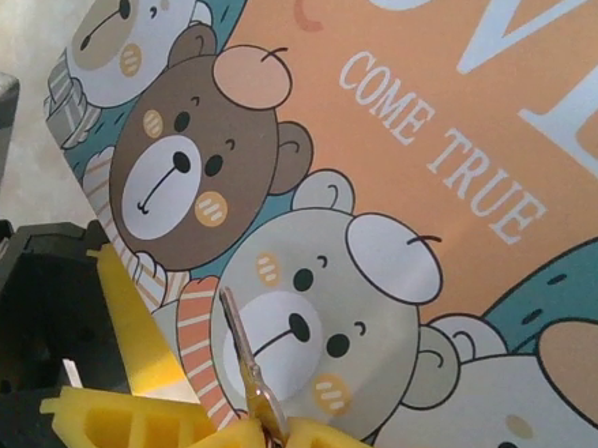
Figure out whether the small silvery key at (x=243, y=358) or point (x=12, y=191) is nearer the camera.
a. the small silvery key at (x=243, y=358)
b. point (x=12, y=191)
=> a. the small silvery key at (x=243, y=358)
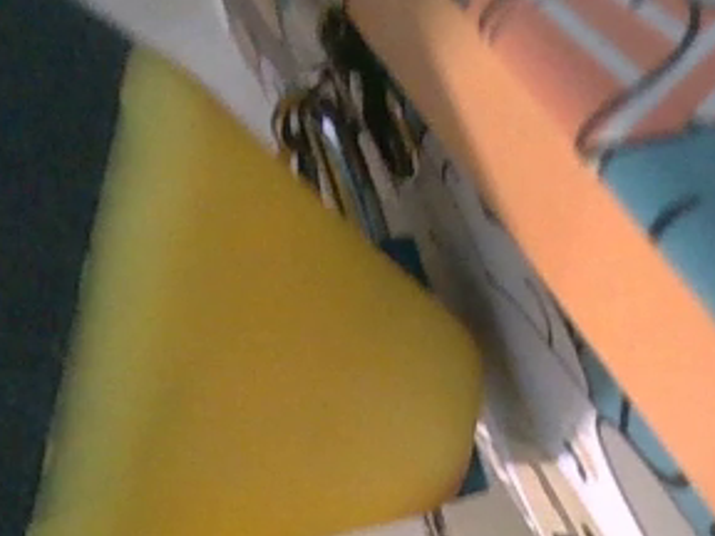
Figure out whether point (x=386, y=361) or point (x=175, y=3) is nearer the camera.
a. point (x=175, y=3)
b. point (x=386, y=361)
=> b. point (x=386, y=361)
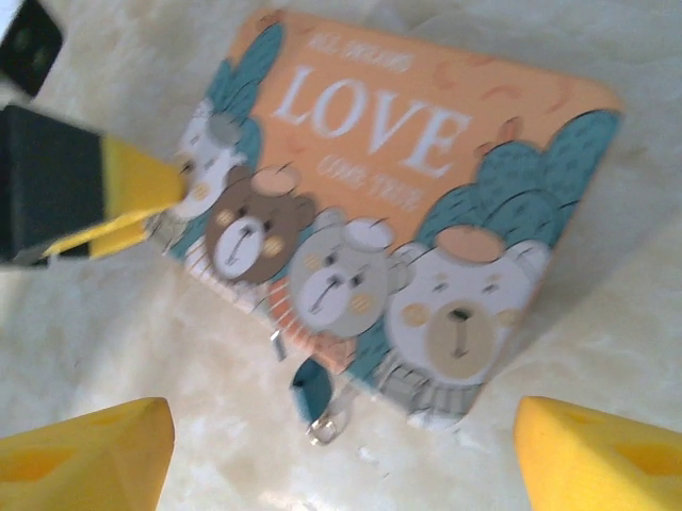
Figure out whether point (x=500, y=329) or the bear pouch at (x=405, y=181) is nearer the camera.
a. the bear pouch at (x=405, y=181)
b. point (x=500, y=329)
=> b. point (x=500, y=329)
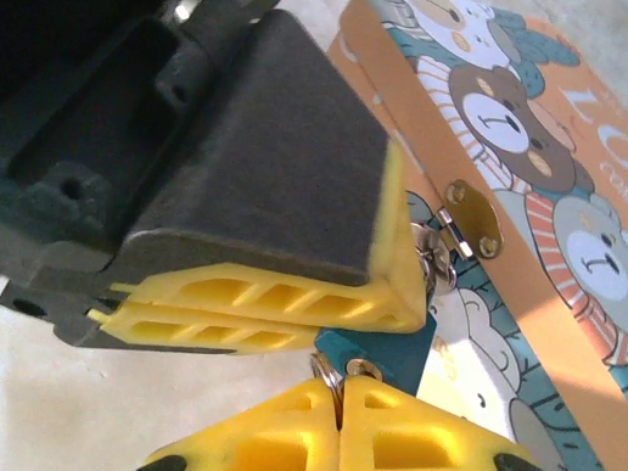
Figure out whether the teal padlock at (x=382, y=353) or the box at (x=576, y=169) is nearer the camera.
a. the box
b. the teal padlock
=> b. the teal padlock
